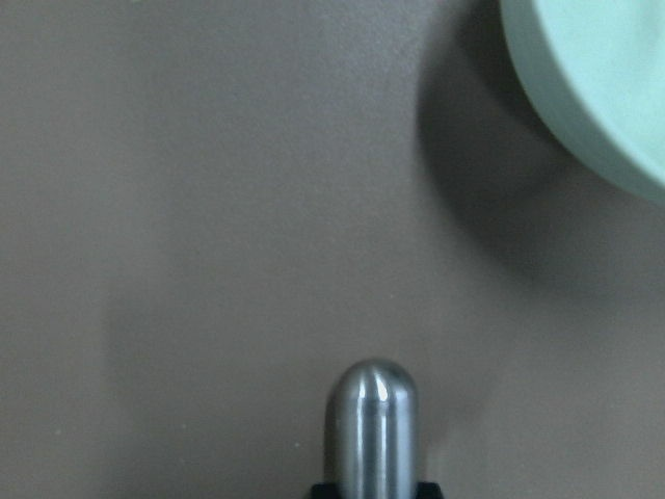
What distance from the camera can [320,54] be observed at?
15.5 cm

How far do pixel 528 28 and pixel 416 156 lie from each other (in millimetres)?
56

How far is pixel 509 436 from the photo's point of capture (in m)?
0.160

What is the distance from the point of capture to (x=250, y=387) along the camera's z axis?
0.156 meters

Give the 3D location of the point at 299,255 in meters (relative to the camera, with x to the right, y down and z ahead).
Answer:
(-0.011, 0.002, 0.156)

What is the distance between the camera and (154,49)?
153mm

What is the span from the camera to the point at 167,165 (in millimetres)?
154

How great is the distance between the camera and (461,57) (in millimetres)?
157

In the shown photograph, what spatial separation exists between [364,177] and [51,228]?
0.332 ft

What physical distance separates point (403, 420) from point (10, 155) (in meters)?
0.148

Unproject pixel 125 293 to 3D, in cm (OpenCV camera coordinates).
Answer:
(-6.7, 1.5, 15.4)

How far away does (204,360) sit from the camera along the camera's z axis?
0.510 feet

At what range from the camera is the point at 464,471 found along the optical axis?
16.0cm

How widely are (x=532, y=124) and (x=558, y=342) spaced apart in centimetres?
7.3

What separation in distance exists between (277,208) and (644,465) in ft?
0.497

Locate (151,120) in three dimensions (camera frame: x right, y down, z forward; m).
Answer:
(-0.058, -0.041, 0.153)

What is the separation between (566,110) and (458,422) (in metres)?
0.103

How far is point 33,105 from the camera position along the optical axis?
0.498ft
